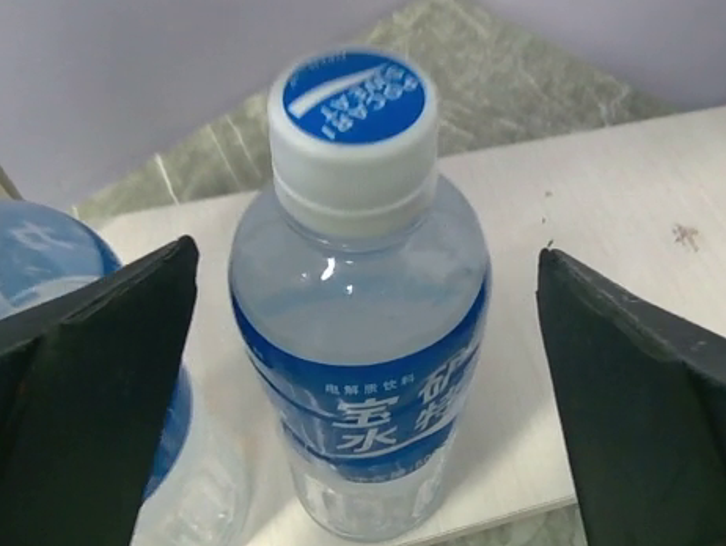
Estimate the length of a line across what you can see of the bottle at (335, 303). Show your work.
Actual size ≈ 5.5 cm
Endpoints: (242, 334), (486, 254)
Size in pixels = √((486 − 242)² + (334 − 254)²) = 257 px
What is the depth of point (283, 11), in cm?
49.2
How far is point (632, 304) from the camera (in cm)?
10.6
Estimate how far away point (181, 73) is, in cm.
44.8
